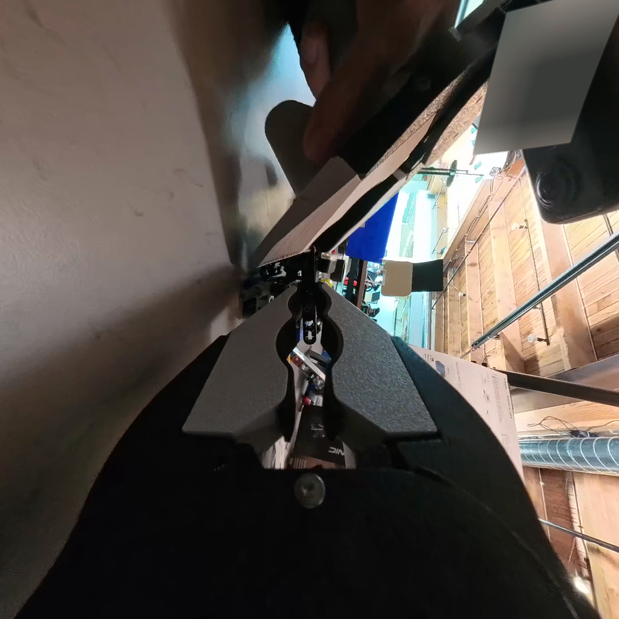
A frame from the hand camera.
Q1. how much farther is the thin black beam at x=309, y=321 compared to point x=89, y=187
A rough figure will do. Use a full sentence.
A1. Along the optical axis, the thin black beam at x=309, y=321 is offset behind point x=89, y=187 by 79 millimeters.

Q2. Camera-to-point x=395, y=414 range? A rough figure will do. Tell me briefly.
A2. In camera coordinates, point x=395, y=414 has a depth of 68 millimeters.

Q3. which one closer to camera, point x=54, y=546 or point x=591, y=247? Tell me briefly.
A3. Depth-wise, of point x=54, y=546 and point x=591, y=247, the nearer is point x=54, y=546.

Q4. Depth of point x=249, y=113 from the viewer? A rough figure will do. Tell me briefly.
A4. The depth of point x=249, y=113 is 125 millimeters.

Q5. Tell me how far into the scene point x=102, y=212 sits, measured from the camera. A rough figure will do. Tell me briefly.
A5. The distance between the lens and point x=102, y=212 is 65 millimeters.

